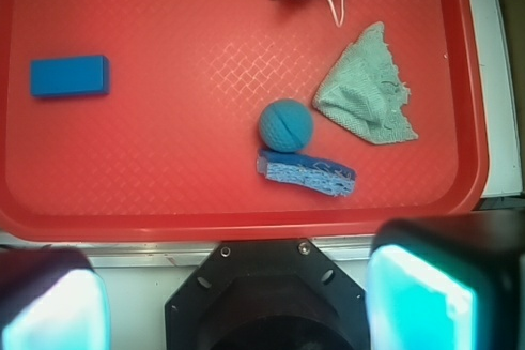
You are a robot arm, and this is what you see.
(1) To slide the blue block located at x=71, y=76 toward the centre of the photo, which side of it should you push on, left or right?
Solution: left
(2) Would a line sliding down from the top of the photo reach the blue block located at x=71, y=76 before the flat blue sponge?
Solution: yes
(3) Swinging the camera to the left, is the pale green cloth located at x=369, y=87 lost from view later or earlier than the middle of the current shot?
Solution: earlier
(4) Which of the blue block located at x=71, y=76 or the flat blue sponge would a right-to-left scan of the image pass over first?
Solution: the flat blue sponge
